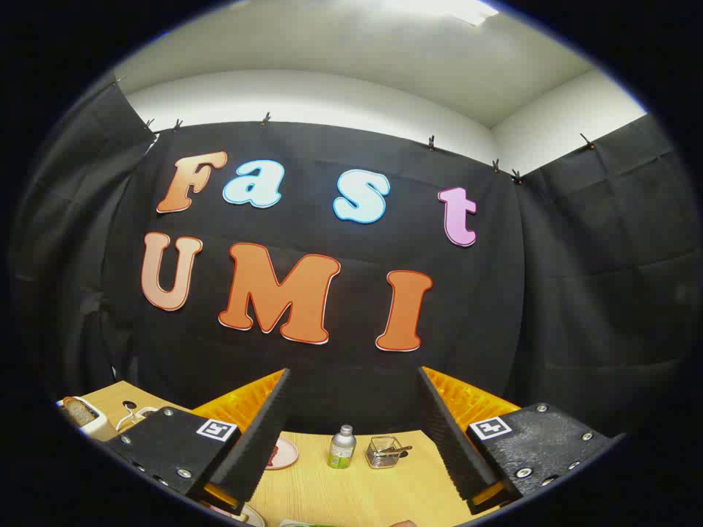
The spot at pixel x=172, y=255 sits 0.681 m from the camera.
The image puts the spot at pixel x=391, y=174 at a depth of 0.873 m.
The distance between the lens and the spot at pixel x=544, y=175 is 0.753 m.
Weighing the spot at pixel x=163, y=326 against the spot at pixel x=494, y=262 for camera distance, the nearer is the spot at pixel x=163, y=326.
